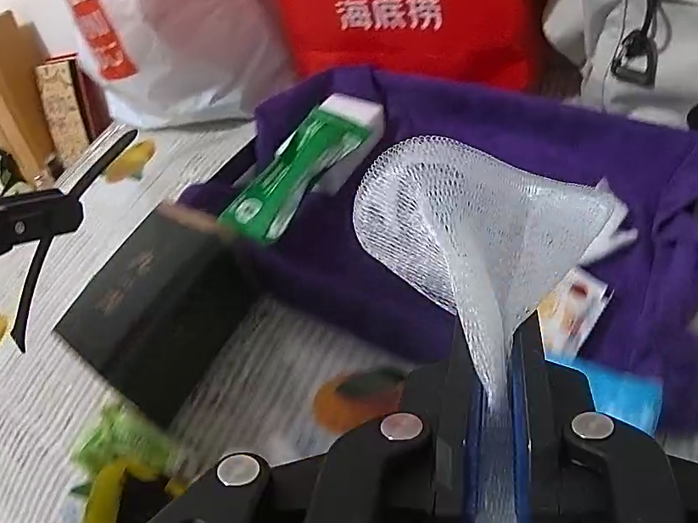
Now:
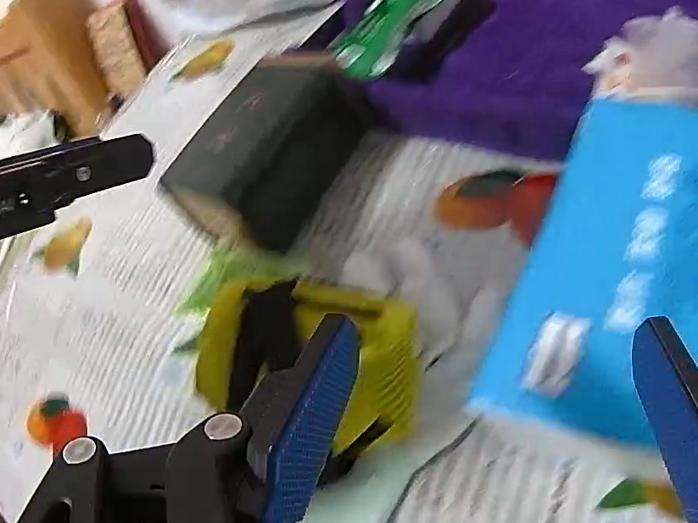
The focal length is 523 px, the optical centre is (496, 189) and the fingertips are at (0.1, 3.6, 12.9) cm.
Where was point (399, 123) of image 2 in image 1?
[288, 296]
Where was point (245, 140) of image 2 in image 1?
[134, 302]
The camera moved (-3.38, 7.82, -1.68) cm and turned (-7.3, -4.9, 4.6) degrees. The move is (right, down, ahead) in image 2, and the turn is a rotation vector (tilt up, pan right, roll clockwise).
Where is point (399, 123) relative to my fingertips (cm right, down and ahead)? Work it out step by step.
In image 1: (288, 296)
Lens distortion: too large to triangulate
Depth by eye: about 33.0 cm
Right of the camera: about -6.3 cm
Down from the camera: about -4.3 cm
From the fingertips = (right, down, depth) - fingertips = (-6.3, -4.3, 33.0) - (0.1, 3.6, 12.9) = (-6.4, -7.9, 20.1) cm
Between the fingers? no
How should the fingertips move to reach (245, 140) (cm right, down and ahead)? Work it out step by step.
In image 1: (134, 302)
Lens distortion: too large to triangulate
Depth by eye: about 26.9 cm
Right of the camera: about -14.1 cm
Down from the camera: about -2.8 cm
From the fingertips = (right, down, depth) - fingertips = (-14.1, -2.8, 26.9) - (0.1, 3.6, 12.9) = (-14.2, -6.4, 14.0) cm
Between the fingers? no
